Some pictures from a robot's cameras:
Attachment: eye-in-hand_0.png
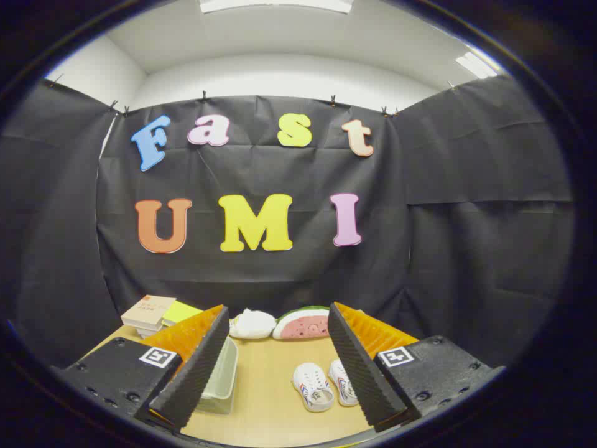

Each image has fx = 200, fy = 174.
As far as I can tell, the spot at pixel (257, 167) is 93.9 cm from the camera.
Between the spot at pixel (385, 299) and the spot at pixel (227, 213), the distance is 103.6 cm.
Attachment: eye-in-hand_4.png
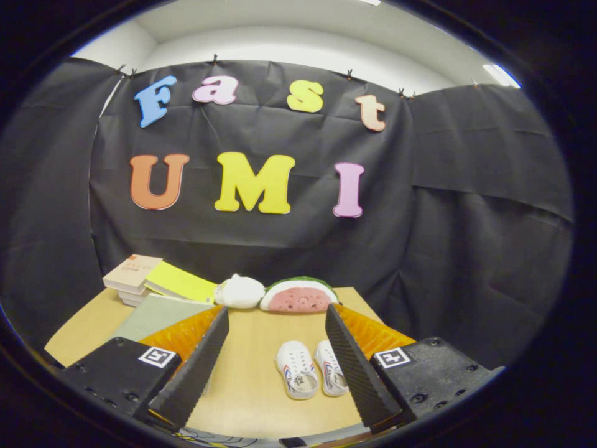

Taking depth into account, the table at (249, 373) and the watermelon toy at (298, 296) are 36.2 cm apart.
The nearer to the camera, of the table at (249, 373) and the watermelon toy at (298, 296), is the table.
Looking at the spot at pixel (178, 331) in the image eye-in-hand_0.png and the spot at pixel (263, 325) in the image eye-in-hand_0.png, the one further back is the spot at pixel (263, 325) in the image eye-in-hand_0.png.
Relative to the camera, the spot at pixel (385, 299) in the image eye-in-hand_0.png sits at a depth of 103.5 cm.
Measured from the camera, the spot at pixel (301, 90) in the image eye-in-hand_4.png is 81.3 cm away.
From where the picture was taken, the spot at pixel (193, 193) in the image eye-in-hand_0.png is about 88.0 cm away.
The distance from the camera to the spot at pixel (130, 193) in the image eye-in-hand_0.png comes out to 78.3 cm.
